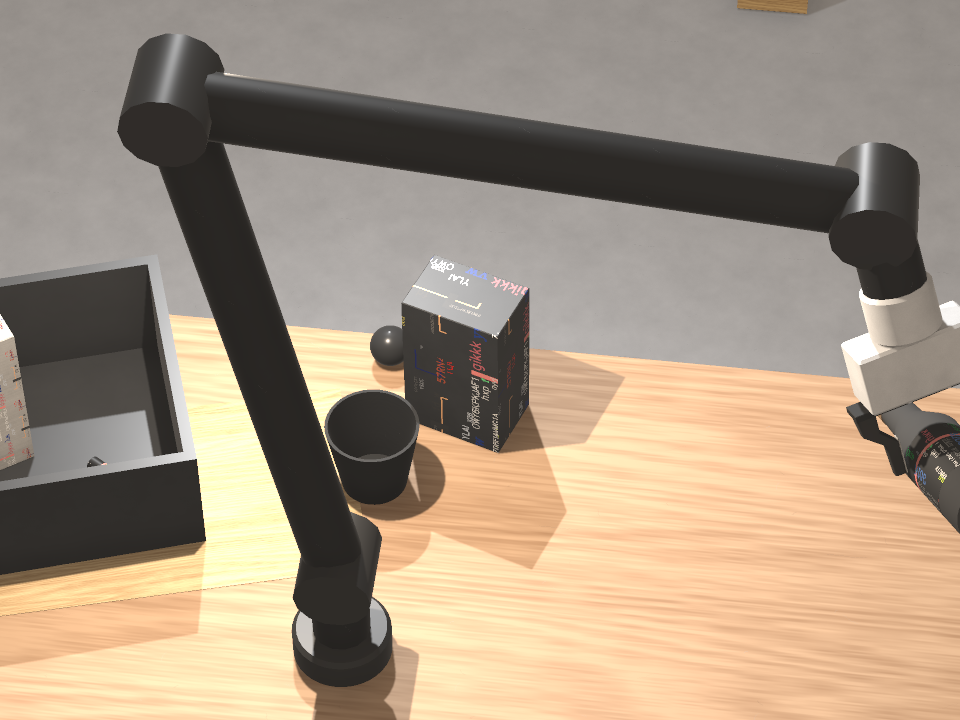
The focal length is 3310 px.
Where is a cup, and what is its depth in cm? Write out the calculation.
Pixel: (372, 443)
Opposite edges: (360, 391), (395, 497)
Size in the image = √((395 - 360)² + (497 - 391)²) = 112 px
Real size ≈ 10.5 cm
Depth = focal length · real size / size in the image = 3310 · 10.5 / 112 = 310.3 cm
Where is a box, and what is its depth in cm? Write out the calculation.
Pixel: (466, 352)
Opposite edges: (403, 353), (528, 354)
Size in the image = √((528 - 403)² + (354 - 353)²) = 125 px
Real size ≈ 11.8 cm
Depth = focal length · real size / size in the image = 3310 · 11.8 / 125 = 312.5 cm
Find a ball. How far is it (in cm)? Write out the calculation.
Pixel: (387, 345)
Opposite edges: (386, 326), (386, 365)
Size in the image = 365 - 326 = 39 px
Real size ≈ 3.8 cm
Depth = focal length · real size / size in the image = 3310 · 3.8 / 39 = 322.5 cm
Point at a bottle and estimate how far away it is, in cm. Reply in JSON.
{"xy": [930, 455], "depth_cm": 266.7}
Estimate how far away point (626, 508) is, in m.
3.116
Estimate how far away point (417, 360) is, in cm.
311.6
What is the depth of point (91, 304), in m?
3.190
